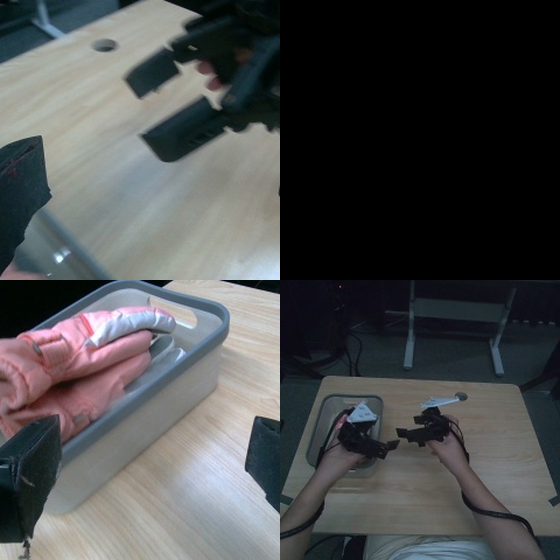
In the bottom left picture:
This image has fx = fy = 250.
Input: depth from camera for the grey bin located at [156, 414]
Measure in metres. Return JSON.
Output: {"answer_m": 0.241}
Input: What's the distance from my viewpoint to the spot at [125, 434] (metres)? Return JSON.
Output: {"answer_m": 0.225}
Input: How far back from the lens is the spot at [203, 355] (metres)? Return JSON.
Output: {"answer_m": 0.228}
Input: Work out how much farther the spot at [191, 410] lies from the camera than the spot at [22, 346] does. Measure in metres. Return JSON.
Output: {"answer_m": 0.114}
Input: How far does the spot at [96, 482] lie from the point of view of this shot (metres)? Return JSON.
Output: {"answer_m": 0.238}
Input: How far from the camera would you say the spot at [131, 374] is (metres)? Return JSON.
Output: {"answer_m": 0.248}
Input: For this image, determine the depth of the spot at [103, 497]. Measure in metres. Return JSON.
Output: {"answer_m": 0.247}
